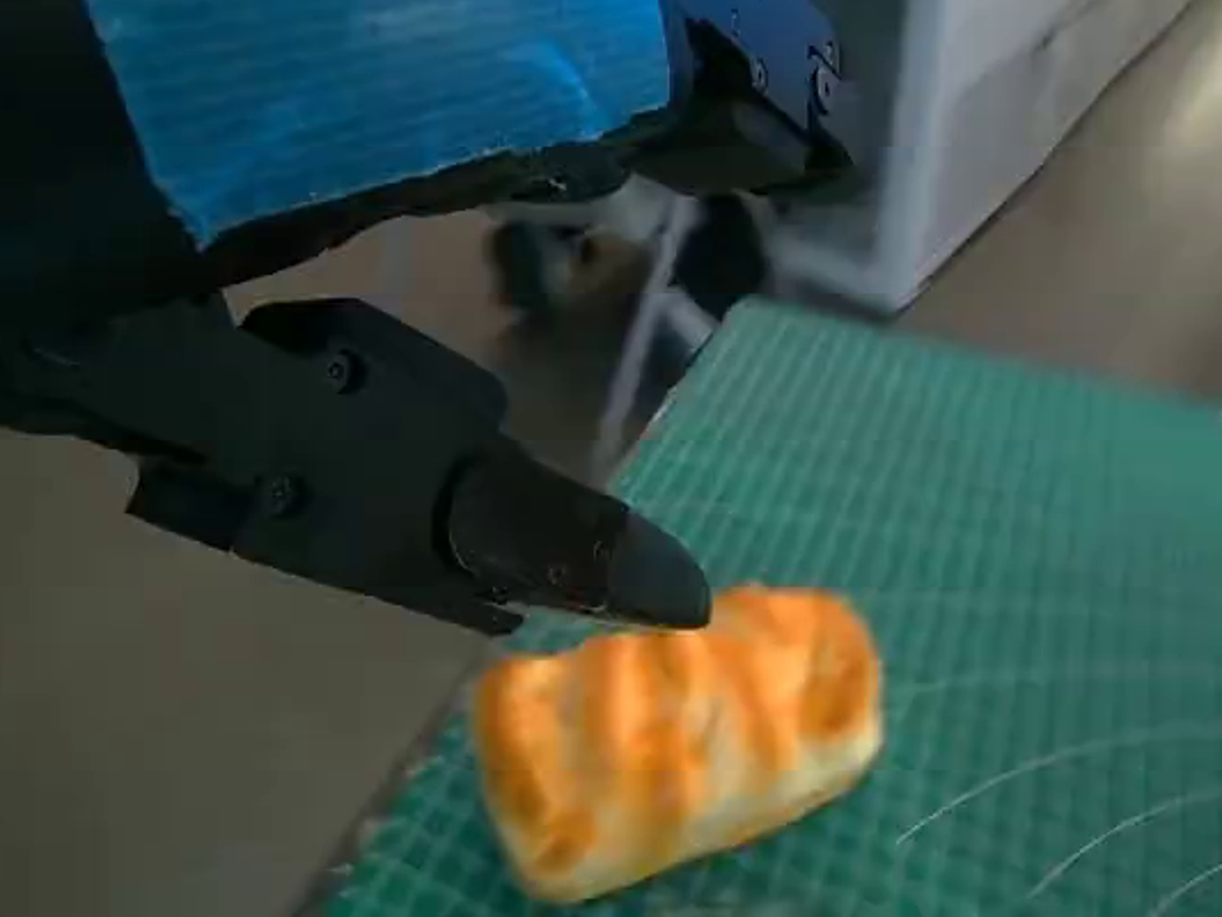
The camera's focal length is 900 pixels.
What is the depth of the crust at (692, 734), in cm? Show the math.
Physical size ≈ 9.9 cm
Endpoints: (485, 796), (881, 678)
Apparent size = √((881 − 485)² + (796 − 678)²) = 413 px
Depth = focal length × physical size / apparent size = 900 × 9.9 / 413 = 21.6 cm
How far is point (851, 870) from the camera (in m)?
0.240
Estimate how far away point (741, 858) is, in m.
0.240
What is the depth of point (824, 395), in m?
0.387
